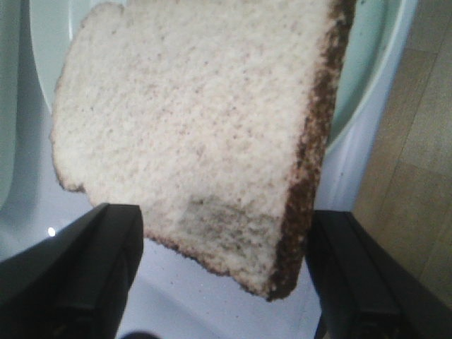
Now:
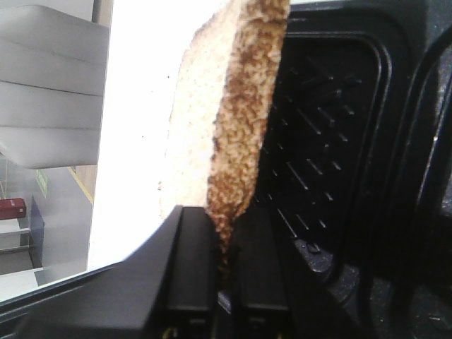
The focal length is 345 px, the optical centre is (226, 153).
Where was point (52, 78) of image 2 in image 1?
out of view
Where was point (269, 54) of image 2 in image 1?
moved
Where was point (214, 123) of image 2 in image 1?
moved
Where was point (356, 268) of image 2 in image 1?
out of view
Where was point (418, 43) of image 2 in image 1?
out of view
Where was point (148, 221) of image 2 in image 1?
out of view
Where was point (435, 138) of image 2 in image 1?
out of view
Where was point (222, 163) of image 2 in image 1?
moved
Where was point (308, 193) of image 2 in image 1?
out of view
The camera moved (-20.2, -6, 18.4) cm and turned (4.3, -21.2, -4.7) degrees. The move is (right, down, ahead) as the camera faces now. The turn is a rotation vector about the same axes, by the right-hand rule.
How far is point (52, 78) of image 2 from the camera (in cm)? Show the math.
Match in image 1: out of view, so can't triangulate
Depth by eye ≈ 110.8 cm
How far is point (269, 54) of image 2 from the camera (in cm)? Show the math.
Match in image 1: it moved, so can't triangulate
Depth by eye ≈ 10.8 cm
